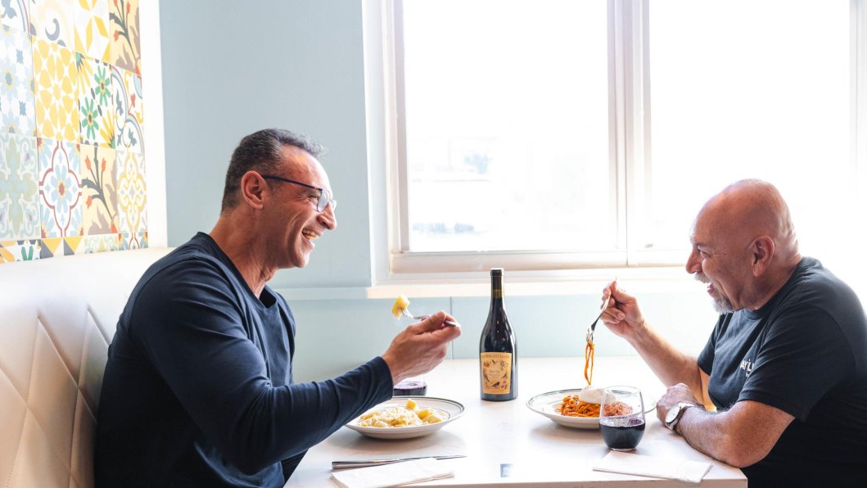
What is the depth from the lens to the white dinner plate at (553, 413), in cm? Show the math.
Edge pixels: (527, 402), (599, 426)
Physical size across the view: about 18.1 cm
Size in the image = sqrt((599 - 527)^2 + (426 - 402)^2) = 76 px
Focal length: about 790 px
Distance from the camera = focal length * physical size / size in the image = 790 * 18.1 / 76 = 188.1 cm
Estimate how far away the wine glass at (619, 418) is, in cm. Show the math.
Edge pixels: (622, 385), (622, 451)
Physical size across the view: about 13.2 cm
Size in the image = 451 - 385 = 66 px
Distance from the camera = focal length * physical size / size in the image = 790 * 13.2 / 66 = 158.0 cm
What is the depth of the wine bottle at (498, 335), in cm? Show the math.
Edge pixels: (494, 268), (499, 401)
Physical size across the view: about 35.4 cm
Size in the image = sqrt((499 - 494)^2 + (401 - 268)^2) = 133 px
Distance from the camera = focal length * physical size / size in the image = 790 * 35.4 / 133 = 210.3 cm
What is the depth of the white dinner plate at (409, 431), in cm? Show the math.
Edge pixels: (352, 420), (461, 416)
Physical size across the view: about 24.3 cm
Size in the image = sqrt((461 - 352)^2 + (420 - 416)^2) = 109 px
Distance from the camera = focal length * physical size / size in the image = 790 * 24.3 / 109 = 176.1 cm
